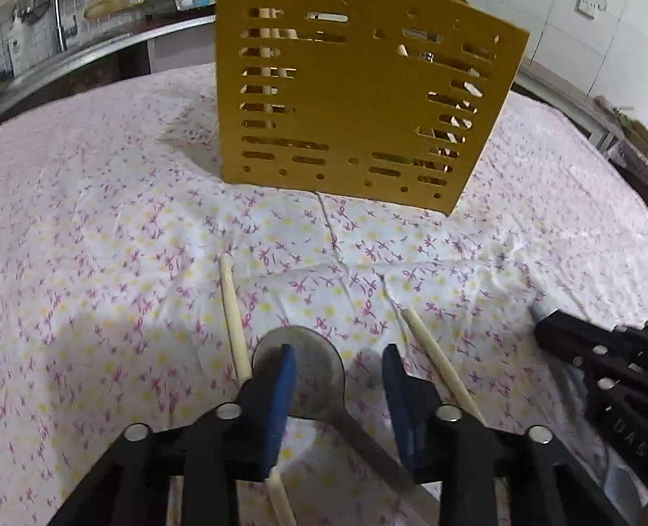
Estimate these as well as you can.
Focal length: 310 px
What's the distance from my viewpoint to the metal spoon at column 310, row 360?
About 12.4cm from the camera.
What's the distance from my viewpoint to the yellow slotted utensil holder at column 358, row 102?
About 14.4cm from the camera.
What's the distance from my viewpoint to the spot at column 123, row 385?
About 10.6cm from the camera.
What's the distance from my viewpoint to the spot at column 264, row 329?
About 13.2cm from the camera.
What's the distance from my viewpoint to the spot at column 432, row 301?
About 15.0cm from the camera.
